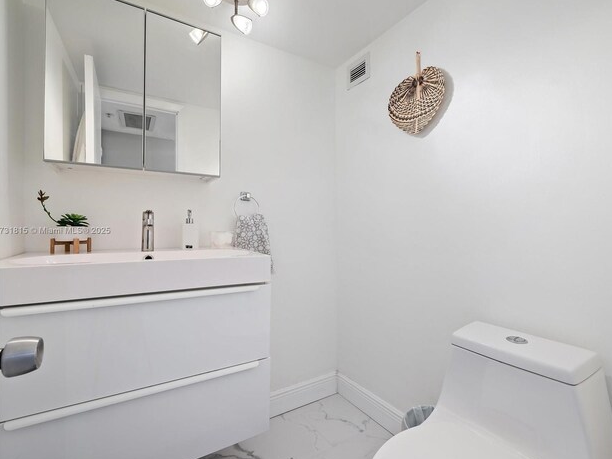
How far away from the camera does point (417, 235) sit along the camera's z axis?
1534 millimetres

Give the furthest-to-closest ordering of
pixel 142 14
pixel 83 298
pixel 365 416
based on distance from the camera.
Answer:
pixel 365 416, pixel 142 14, pixel 83 298

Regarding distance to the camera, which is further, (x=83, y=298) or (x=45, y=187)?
(x=45, y=187)

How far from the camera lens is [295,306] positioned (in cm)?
188

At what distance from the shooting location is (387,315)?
5.52 ft

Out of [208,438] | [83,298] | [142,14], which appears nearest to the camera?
[83,298]

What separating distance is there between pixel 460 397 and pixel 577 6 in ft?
4.58

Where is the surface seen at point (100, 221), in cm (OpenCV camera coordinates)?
(-95, -4, 136)

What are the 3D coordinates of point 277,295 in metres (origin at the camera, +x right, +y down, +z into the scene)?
(-0.18, 0.40, 1.82)

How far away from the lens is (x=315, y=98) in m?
2.00

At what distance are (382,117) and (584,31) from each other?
868 millimetres

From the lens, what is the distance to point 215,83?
1.57 meters

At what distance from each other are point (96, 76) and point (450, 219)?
1.71 m

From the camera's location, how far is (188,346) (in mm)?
1094

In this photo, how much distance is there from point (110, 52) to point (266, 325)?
140 centimetres

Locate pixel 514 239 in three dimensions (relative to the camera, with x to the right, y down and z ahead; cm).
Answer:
(81, 4, 116)

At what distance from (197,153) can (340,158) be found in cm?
95

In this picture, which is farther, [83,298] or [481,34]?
[481,34]

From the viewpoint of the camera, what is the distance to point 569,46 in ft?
3.37

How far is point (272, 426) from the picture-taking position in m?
1.66

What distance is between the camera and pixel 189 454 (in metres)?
1.10

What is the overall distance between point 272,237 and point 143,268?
2.86ft

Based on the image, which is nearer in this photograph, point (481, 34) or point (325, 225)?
point (481, 34)
